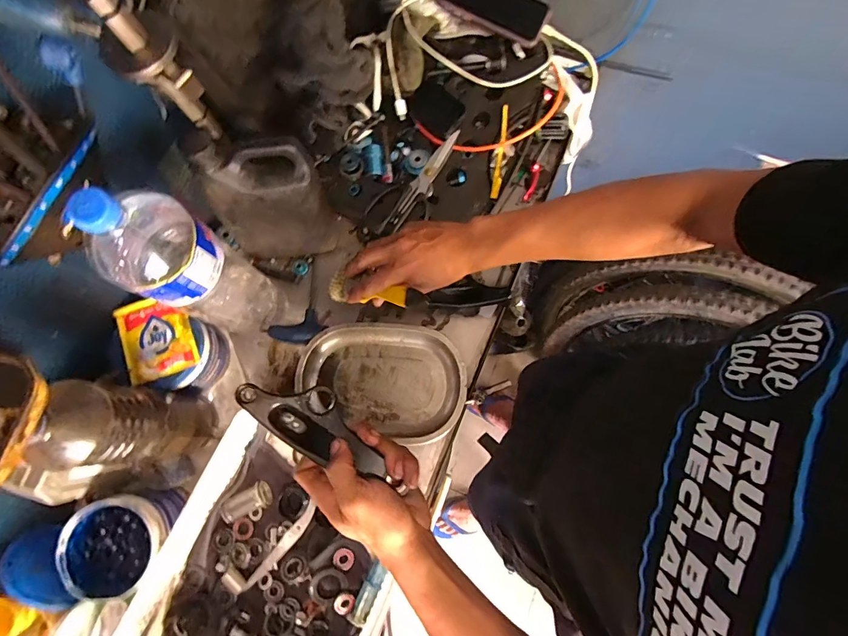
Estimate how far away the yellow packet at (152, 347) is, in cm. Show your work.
Opposite edges: (145, 299), (168, 377)
Physical span across the line of sight ≈ 9.7 cm
Apparent span = √((168 - 145)² + (377 - 299)²) = 81 px
Focal length ≈ 420 px
Depth = focal length × physical span / apparent span = 420 × 9.7 / 81 = 50.3 cm
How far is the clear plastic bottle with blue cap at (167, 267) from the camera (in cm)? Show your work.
Opposite edges: (68, 199), (302, 316)
Physical span across the line of sight ≈ 28.4 cm
Apparent span = √((302 - 68)² + (316 - 199)²) = 262 px
Depth = focal length × physical span / apparent span = 420 × 28.4 / 262 = 45.5 cm
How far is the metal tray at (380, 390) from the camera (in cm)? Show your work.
Opposite edges: (294, 383), (466, 383)
Physical span across the line of sight ≈ 23.4 cm
Apparent span = 466 - 294 = 172 px
Depth = focal length × physical span / apparent span = 420 × 23.4 / 172 = 57.1 cm
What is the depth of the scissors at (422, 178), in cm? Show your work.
Opposite edges: (459, 129), (383, 233)
Physical span across the line of sight ≈ 17.4 cm
Apparent span = √((459 - 383)² + (233 - 129)²) = 129 px
Depth = focal length × physical span / apparent span = 420 × 17.4 / 129 = 56.7 cm
